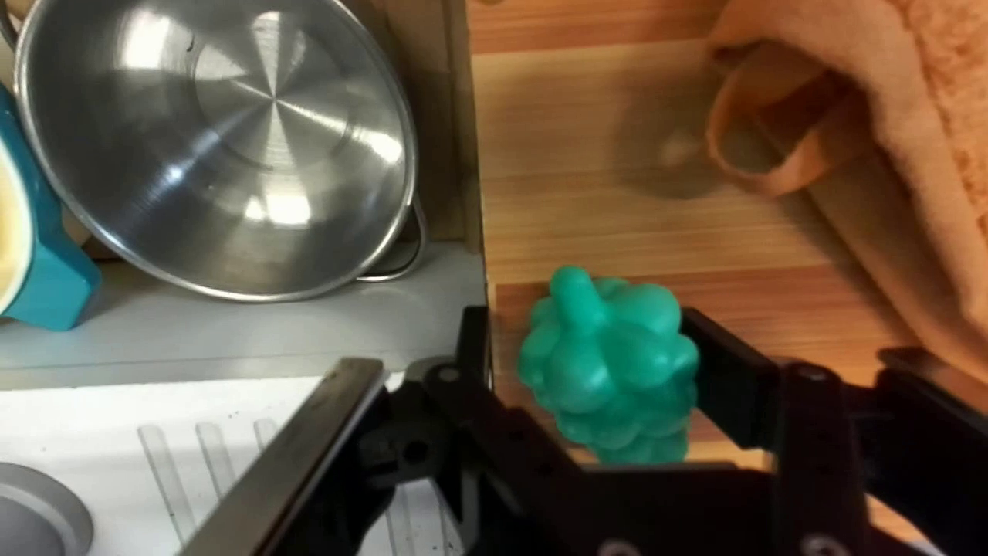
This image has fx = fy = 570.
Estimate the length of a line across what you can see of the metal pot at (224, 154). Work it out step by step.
Real size ≈ 11.7 cm
Edge pixels: (33, 150), (415, 150)
Size in pixels = 415 - 33 = 382 px
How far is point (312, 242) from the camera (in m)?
0.220
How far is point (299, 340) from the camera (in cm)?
19.4
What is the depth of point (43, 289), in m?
0.197
